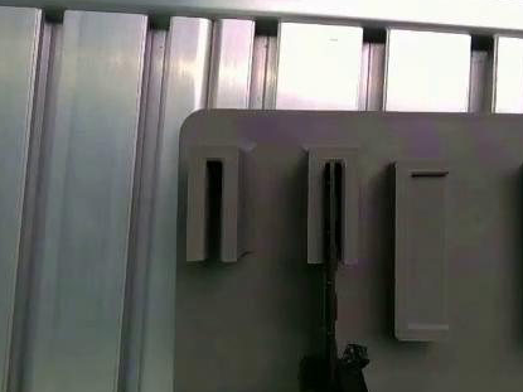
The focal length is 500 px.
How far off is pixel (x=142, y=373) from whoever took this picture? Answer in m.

Pixel (x=142, y=373) sits about 0.184 m away.

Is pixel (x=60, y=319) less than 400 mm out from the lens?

yes

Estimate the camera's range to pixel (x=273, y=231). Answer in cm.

Looks like 17.5 cm.

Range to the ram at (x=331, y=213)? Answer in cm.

The ram at (x=331, y=213) sits about 15.5 cm away.

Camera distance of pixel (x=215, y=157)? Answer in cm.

Somewhere near 15.1 cm.

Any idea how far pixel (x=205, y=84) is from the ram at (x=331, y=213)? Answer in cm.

~6.8 cm

